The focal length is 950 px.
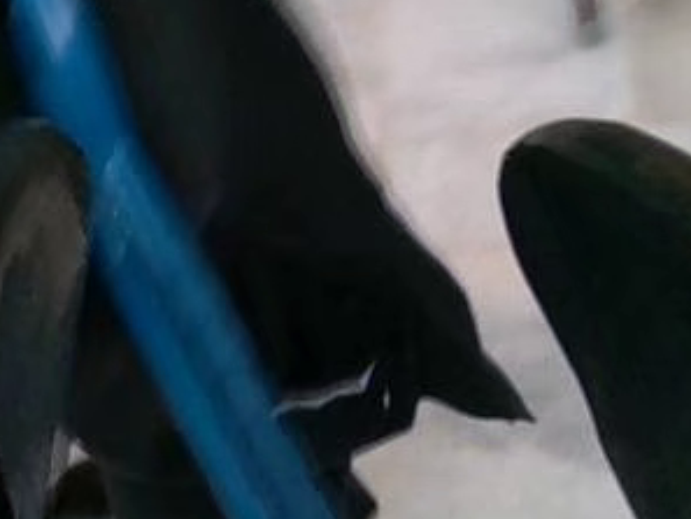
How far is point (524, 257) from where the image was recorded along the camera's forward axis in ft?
0.341

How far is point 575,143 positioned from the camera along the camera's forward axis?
9.4 cm

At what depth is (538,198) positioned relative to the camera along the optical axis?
3.89 inches

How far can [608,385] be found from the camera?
0.087 meters

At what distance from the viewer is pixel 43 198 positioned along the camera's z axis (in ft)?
0.259

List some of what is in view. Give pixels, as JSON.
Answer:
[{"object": "blue bar", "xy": [157, 310]}]

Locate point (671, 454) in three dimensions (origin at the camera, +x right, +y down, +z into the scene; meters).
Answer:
(0.025, 0.015, 0.077)

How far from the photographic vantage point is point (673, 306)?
76 mm

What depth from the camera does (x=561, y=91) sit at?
91.0 centimetres

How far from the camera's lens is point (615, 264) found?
0.278 feet

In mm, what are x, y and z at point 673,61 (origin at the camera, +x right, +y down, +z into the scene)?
(299, -182, 917)
